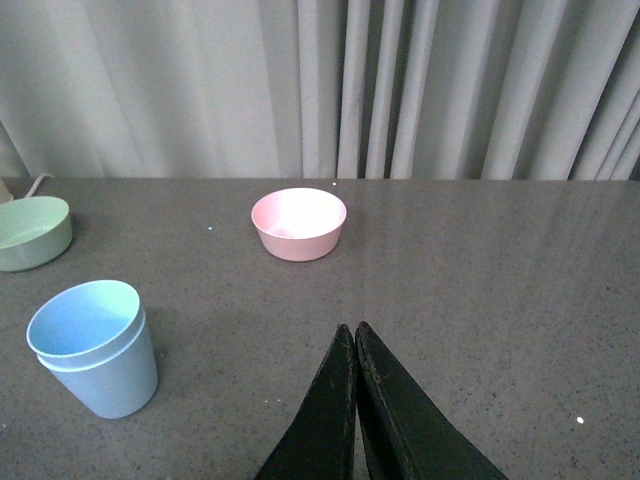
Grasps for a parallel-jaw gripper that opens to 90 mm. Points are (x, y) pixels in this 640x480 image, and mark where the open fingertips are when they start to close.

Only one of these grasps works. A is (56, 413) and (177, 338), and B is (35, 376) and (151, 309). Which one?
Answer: B

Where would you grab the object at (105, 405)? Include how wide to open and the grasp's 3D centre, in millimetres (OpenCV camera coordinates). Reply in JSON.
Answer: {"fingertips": [[33, 372], [155, 313]], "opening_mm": 90, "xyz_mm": [-172, 74, 307]}

